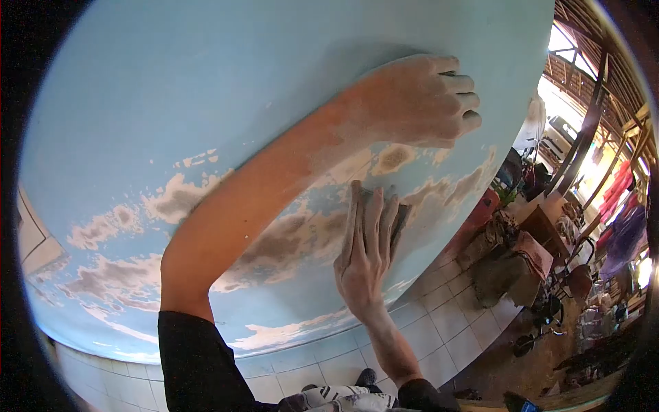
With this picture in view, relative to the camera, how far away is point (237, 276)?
0.297 metres

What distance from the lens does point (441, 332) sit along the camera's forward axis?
130.5 centimetres

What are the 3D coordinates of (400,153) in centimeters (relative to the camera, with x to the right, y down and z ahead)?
(7.0, -6.8, 23.5)

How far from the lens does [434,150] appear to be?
10.04 inches

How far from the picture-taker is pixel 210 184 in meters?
0.165

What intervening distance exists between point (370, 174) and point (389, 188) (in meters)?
0.050

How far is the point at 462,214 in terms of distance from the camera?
50.8cm

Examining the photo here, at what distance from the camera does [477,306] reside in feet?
4.438

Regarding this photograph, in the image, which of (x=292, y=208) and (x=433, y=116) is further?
(x=292, y=208)

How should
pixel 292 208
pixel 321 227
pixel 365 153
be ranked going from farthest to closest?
1. pixel 321 227
2. pixel 292 208
3. pixel 365 153

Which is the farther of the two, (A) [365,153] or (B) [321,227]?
(B) [321,227]

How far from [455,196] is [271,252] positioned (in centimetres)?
37.0

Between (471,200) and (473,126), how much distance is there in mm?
390

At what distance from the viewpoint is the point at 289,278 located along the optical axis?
1.200ft

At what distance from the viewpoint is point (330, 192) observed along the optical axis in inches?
9.56

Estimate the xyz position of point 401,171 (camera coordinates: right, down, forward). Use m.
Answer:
(0.079, -0.051, 0.262)

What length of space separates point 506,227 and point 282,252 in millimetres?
1968

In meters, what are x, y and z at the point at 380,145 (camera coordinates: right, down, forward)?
(0.042, -0.069, 0.216)

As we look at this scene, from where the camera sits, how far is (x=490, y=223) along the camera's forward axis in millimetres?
1480

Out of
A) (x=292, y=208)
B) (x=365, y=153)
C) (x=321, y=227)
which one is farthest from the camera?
(x=321, y=227)

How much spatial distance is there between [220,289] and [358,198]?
11.38 inches

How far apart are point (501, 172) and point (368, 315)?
1958 mm

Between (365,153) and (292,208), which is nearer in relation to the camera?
(365,153)
